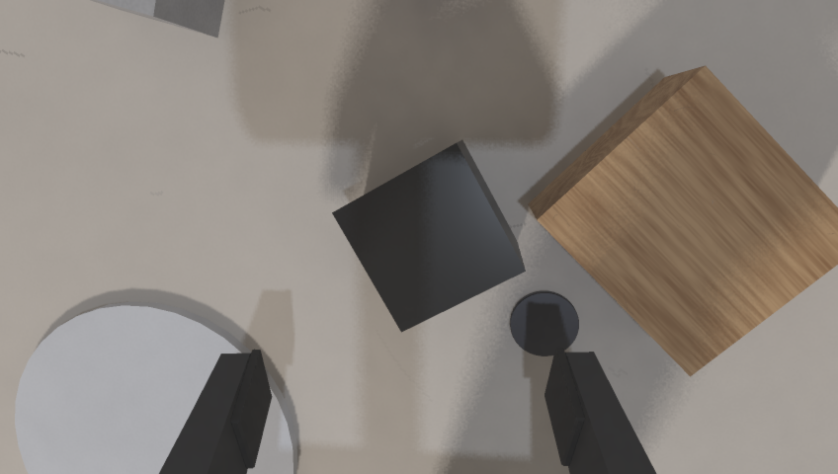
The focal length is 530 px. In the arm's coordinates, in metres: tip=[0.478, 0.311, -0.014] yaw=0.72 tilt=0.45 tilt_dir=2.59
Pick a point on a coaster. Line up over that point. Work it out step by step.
Coaster: pixel (128, 392)
Where the gripper would land: (425, 318)
Error right in the image: about -0.098 m
Error up in the image: about -0.030 m
Image right, in the arm's axes = (cos(yaw), sin(yaw)) = (cos(0.72), sin(0.72)) = (0.752, 0.659)
Image up, in the arm's axes = (-sin(yaw), cos(yaw)) = (-0.659, 0.752)
Move = error right * image right + error up * image up = -0.098 * (0.752, 0.659) + (-0.030) * (-0.659, 0.752) = (-0.054, -0.087) m
New position = tip + move = (0.478, 0.311) + (-0.054, -0.087) = (0.424, 0.224) m
Length of the move = sqrt((-0.054)^2 + (-0.087)^2) = 0.102 m
Lined up before moving (within 0.02 m)? 0.102 >= 0.02, so no
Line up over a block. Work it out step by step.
Block: pixel (431, 237)
Where the gripper would land: (425, 318)
Error right in the image: about 0.005 m
Error up in the image: about 0.032 m
Image right, in the arm's axes = (cos(yaw), sin(yaw)) = (cos(0.72), sin(0.72)) = (0.752, 0.659)
Image up, in the arm's axes = (-sin(yaw), cos(yaw)) = (-0.659, 0.752)
Move = error right * image right + error up * image up = 0.005 * (0.752, 0.659) + 0.032 * (-0.659, 0.752) = (-0.017, 0.027) m
New position = tip + move = (0.478, 0.311) + (-0.017, 0.027) = (0.461, 0.338) m
Length of the move = sqrt((-0.017)^2 + 0.027^2) = 0.032 m
Lined up before moving (within 0.02 m)? 0.032 >= 0.02, so no
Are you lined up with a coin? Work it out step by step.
Coin: pixel (544, 323)
Where the gripper would land: (425, 318)
Error right in the image: about 0.035 m
Error up in the image: about 0.001 m
Image right, in the arm's axes = (cos(yaw), sin(yaw)) = (cos(0.72), sin(0.72)) = (0.752, 0.659)
Image up, in the arm's axes = (-sin(yaw), cos(yaw)) = (-0.659, 0.752)
Move = error right * image right + error up * image up = 0.035 * (0.752, 0.659) + 0.001 * (-0.659, 0.752) = (0.026, 0.024) m
New position = tip + move = (0.478, 0.311) + (0.026, 0.024) = (0.504, 0.335) m
Length of the move = sqrt(0.026^2 + 0.024^2) = 0.035 m
Lined up (within 0.02 m)? 0.035 >= 0.02, so no
